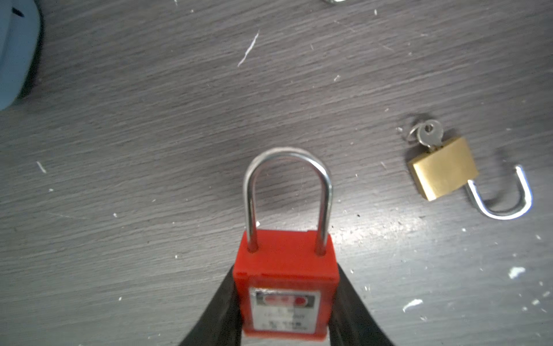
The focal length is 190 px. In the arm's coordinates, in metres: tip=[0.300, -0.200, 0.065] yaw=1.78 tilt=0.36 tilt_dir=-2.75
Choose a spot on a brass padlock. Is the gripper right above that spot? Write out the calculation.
Brass padlock: pixel (444, 169)
Spot straight below the gripper: (282, 277)
Offset right in the image ≈ 0.103 m
Offset up in the image ≈ 0.045 m
Image right, in the arm's axes = (cos(yaw), sin(yaw)) = (cos(1.78), sin(1.78)) = (-0.208, 0.978)
Image up, in the arm's axes = (-sin(yaw), cos(yaw)) = (-0.978, -0.208)
Move = offset right × image right + offset up × image up = 0.103 × (-0.208, 0.978) + 0.045 × (-0.978, -0.208) = (-0.065, 0.091) m
Goal = tip + move = (0.300, -0.200) + (-0.065, 0.091) = (0.235, -0.109) m
Length of the move = √((-0.065)² + 0.091²) = 0.112 m
Lined up (within 0.02 m)? 0.112 ≥ 0.02, so no
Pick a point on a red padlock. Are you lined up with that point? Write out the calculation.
Red padlock: pixel (285, 273)
Spot straight below the gripper: (282, 277)
Offset right in the image ≈ 0.003 m
Offset up in the image ≈ 0.018 m
Image right, in the arm's axes = (cos(yaw), sin(yaw)) = (cos(1.78), sin(1.78)) = (-0.208, 0.978)
Image up, in the arm's axes = (-sin(yaw), cos(yaw)) = (-0.978, -0.208)
Move = offset right × image right + offset up × image up = 0.003 × (-0.208, 0.978) + 0.018 × (-0.978, -0.208) = (-0.018, -0.001) m
Goal = tip + move = (0.300, -0.200) + (-0.018, -0.001) = (0.282, -0.201) m
Length of the move = √((-0.018)² + (-0.001)²) = 0.018 m
Lined up (within 0.02 m)? 0.018 < 0.02, so yes
